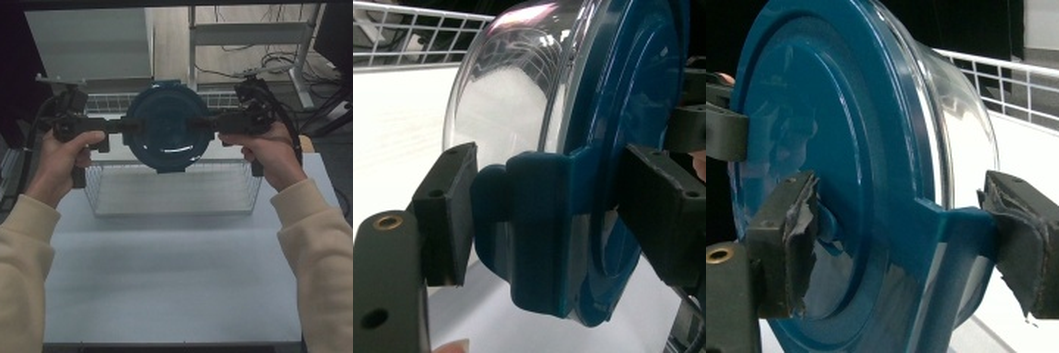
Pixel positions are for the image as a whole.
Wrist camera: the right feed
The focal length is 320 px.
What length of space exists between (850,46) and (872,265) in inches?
2.45

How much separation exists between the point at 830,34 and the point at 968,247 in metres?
0.076

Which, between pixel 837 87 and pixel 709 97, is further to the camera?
pixel 709 97

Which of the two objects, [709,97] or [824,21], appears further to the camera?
[709,97]

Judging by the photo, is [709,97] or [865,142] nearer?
[865,142]

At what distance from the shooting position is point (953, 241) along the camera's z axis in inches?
2.78

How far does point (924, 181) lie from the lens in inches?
2.95

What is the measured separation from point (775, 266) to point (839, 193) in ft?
0.117

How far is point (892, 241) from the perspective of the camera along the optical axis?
0.081m

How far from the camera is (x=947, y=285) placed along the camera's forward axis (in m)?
0.074

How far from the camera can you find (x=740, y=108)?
19.1 centimetres

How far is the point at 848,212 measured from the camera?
0.092 m

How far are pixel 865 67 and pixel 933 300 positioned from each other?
0.204ft

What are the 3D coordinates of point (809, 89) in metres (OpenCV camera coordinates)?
(-0.025, -0.030, 0.107)

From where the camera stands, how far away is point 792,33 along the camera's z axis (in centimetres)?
12.0

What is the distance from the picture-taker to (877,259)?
87mm

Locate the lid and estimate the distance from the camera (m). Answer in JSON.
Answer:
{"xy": [843, 111], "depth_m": 0.093}

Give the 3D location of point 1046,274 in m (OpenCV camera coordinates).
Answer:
(0.034, 0.020, 0.067)
